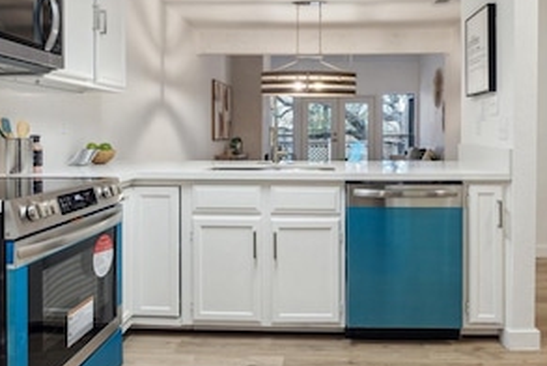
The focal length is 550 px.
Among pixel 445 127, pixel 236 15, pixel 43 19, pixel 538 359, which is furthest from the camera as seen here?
pixel 445 127

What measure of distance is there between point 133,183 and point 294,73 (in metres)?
1.95

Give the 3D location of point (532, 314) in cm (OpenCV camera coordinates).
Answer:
(135, 67, 285)

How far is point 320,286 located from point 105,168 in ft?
4.67

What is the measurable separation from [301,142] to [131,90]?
21.3 ft

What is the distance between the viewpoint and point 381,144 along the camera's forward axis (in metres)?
10.1

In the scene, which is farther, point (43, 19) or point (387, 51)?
point (387, 51)

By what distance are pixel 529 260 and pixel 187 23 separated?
4035 mm

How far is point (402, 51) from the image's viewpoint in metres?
5.82

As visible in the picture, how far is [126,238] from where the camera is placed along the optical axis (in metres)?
3.02

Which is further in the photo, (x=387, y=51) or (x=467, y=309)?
(x=387, y=51)

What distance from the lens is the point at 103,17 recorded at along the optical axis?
314 centimetres

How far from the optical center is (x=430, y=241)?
9.46 feet

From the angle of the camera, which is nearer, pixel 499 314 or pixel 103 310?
pixel 103 310

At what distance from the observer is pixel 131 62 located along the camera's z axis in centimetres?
394

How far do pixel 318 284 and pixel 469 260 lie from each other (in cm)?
81

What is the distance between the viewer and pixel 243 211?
3.01 metres

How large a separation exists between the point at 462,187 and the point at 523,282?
58cm

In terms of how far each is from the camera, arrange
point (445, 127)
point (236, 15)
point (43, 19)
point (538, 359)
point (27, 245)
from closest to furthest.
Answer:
point (27, 245) < point (43, 19) < point (538, 359) < point (236, 15) < point (445, 127)

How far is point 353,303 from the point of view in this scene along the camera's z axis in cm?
297

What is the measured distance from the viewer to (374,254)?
2930mm

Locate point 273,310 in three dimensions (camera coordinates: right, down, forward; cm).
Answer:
(1, 68, 304)

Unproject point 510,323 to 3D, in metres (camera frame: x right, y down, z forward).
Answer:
(1.23, 0.72, 2.85)
